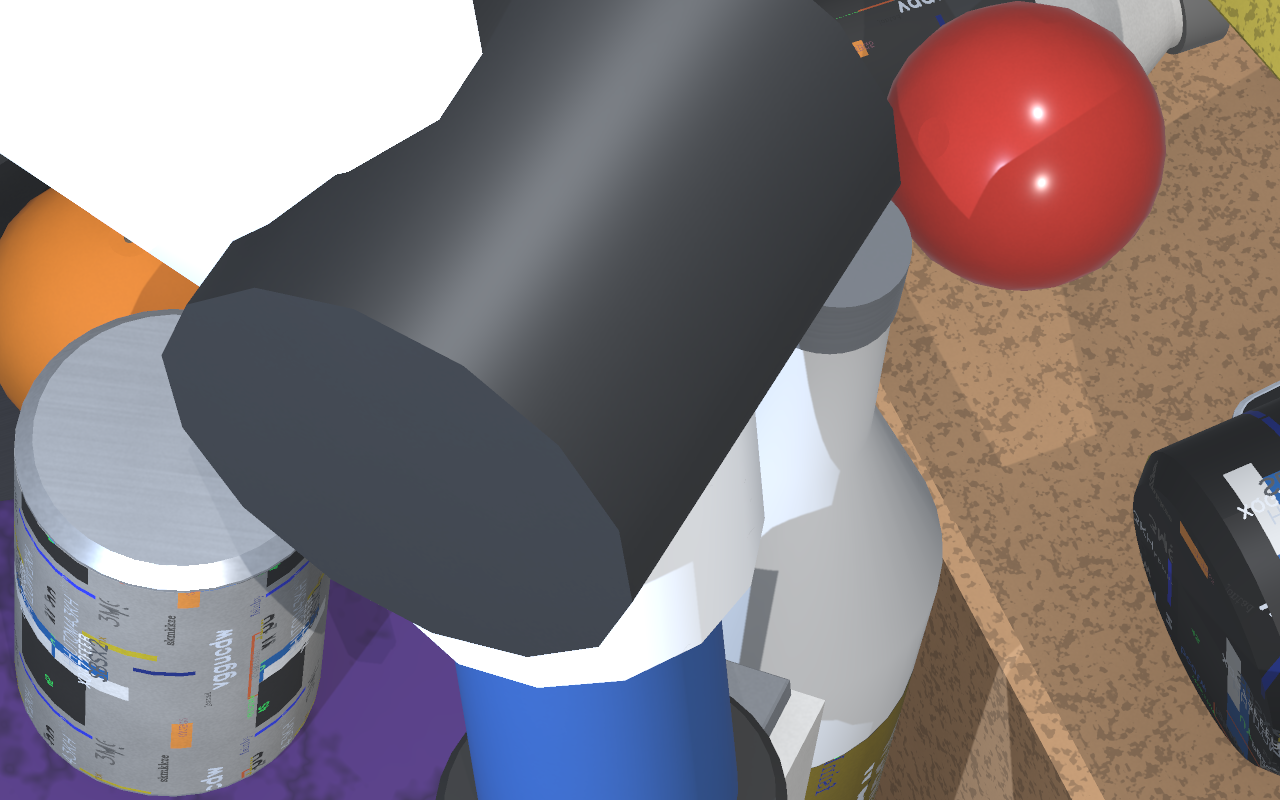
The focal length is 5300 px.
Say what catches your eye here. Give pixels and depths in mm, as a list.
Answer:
- can (150, 582): 1181 mm

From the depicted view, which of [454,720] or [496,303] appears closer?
[496,303]

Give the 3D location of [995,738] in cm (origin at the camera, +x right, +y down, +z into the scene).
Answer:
(8.0, 7.6, 119.4)

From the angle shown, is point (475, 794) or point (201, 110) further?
point (475, 794)

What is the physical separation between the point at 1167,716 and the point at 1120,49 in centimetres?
16.5

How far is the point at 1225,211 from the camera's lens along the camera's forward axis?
4.552ft

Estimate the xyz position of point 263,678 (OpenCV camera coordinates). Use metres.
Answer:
(-0.088, 0.065, 1.233)

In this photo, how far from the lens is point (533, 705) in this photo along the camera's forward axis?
2.996 feet

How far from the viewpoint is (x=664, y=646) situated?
890mm

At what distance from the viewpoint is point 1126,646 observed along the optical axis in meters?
1.32

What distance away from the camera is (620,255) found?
81.7cm

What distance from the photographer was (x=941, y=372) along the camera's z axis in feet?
4.44

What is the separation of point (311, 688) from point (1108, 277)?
0.807 feet

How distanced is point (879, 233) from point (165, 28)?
0.750 ft

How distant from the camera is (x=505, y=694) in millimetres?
915

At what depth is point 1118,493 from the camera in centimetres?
134.0

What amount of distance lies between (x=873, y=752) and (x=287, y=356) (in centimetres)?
34.7

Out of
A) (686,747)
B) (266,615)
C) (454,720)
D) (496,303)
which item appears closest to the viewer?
(496,303)
